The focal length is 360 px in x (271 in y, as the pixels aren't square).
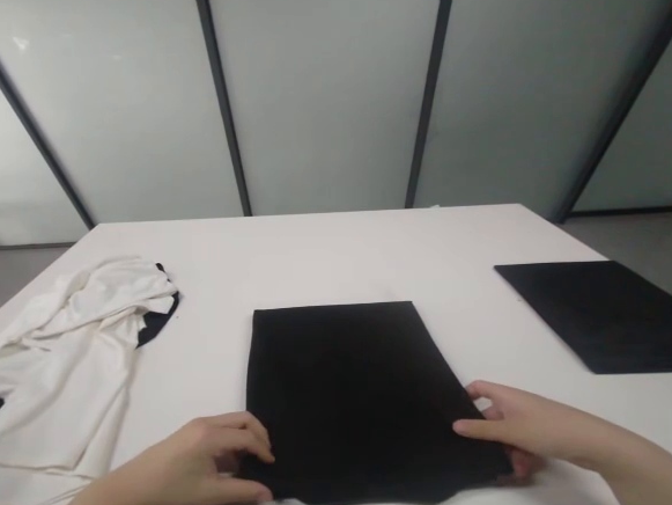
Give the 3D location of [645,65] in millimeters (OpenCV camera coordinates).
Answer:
(1473, -1186, 1996)

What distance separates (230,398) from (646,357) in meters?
0.581

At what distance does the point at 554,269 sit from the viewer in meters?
0.775

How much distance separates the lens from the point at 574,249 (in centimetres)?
87.7

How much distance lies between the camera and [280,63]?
5.501ft

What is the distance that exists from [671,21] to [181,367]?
2.624m

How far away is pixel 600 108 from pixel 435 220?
1834mm

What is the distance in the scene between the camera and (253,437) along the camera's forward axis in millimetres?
351

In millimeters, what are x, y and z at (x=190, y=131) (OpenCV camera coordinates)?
(-794, -856, 1931)

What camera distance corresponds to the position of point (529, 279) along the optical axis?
740mm

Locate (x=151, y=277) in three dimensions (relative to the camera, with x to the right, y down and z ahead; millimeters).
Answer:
(-372, 66, 681)

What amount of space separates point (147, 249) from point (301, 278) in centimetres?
42.3

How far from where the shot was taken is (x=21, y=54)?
5.291 ft

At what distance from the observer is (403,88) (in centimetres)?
183.4

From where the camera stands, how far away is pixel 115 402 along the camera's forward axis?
0.433m

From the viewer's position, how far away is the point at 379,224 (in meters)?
0.971

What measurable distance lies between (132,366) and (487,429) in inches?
18.79
